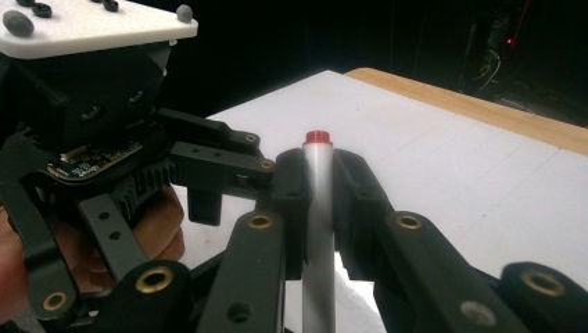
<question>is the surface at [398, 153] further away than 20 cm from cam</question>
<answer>yes</answer>
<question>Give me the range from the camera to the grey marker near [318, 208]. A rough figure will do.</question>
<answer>~10 cm</answer>
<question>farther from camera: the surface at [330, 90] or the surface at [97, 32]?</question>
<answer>the surface at [330, 90]</answer>
